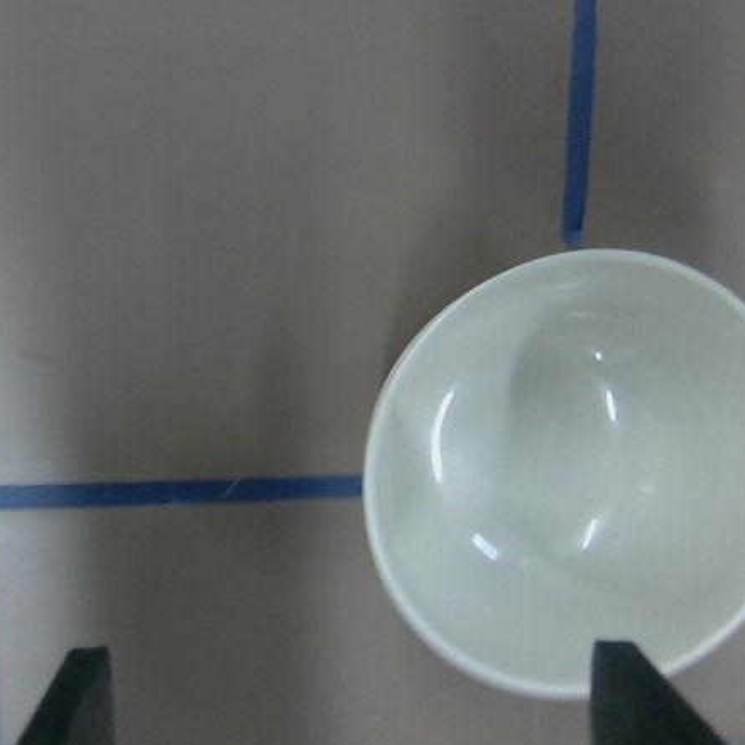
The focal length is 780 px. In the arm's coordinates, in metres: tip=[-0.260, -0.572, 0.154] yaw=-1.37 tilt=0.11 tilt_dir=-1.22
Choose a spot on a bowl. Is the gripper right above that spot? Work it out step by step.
Bowl: at (587, 470)
Spot straight below the gripper: (277, 485)
Gap right in the image ≈ 0.128 m
Gap up in the image ≈ 0.003 m
Image right, in the arm's axes = (cos(yaw), sin(yaw)) = (cos(-1.37), sin(-1.37)) = (0.199, -0.980)
Image up, in the arm's axes = (-sin(yaw), cos(yaw)) = (0.980, 0.199)
Move = gap right * image right + gap up * image up = 0.128 * (0.199, -0.980) + 0.003 * (0.980, 0.199) = (0.028, -0.125) m
Target = tip + move = (-0.260, -0.572) + (0.028, -0.125) = (-0.232, -0.697) m
Length of the move = sqrt(0.028^2 + (-0.125)^2) = 0.128 m
Lined up (within 0.02 m)? 0.128 >= 0.02, so no
